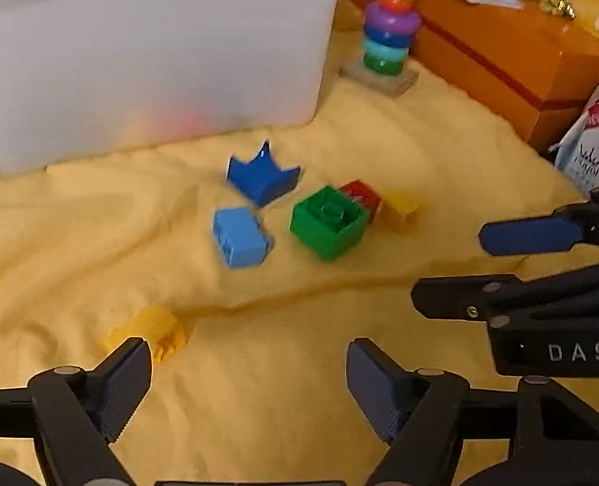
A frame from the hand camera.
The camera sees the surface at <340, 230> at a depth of 27 cm.
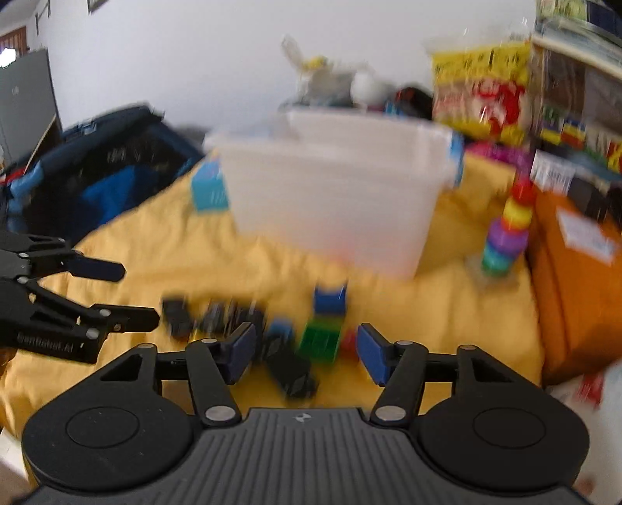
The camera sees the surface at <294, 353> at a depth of 22 cm.
